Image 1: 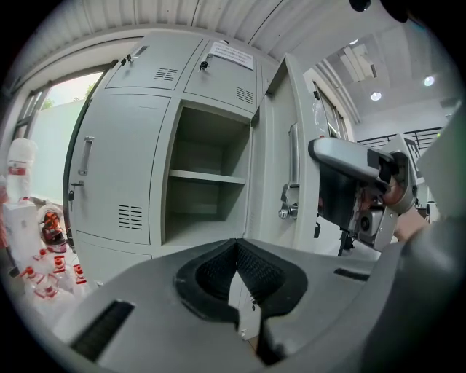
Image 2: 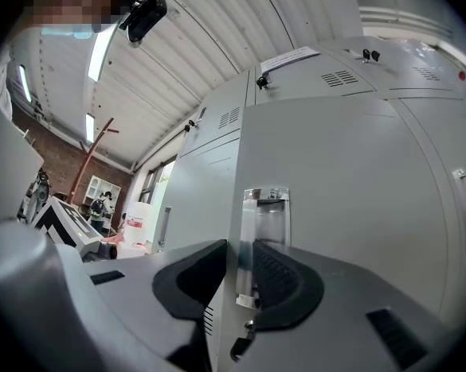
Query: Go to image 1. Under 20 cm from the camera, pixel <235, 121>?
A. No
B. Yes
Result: A
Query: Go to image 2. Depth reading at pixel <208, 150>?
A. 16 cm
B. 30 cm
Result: B
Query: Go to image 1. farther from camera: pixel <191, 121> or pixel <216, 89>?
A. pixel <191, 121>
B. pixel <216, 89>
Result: A
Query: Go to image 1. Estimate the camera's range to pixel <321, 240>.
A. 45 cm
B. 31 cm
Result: A
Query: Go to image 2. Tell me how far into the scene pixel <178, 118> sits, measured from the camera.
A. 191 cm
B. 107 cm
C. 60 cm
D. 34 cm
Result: A
